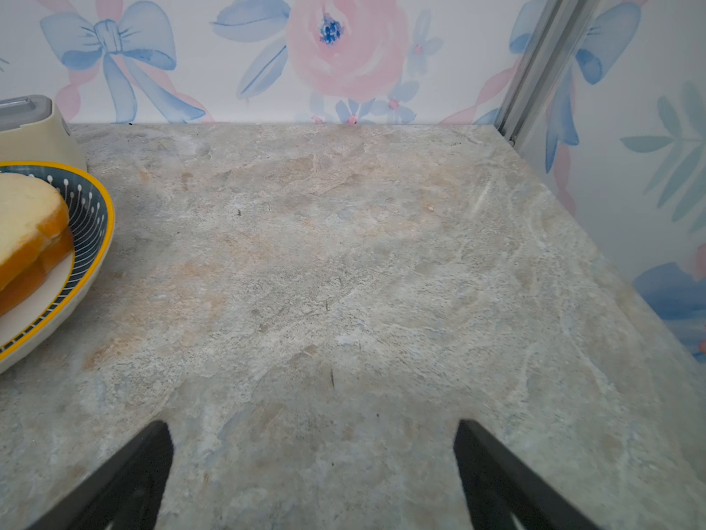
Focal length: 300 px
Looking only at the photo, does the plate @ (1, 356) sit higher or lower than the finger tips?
higher

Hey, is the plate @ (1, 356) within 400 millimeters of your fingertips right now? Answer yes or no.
yes

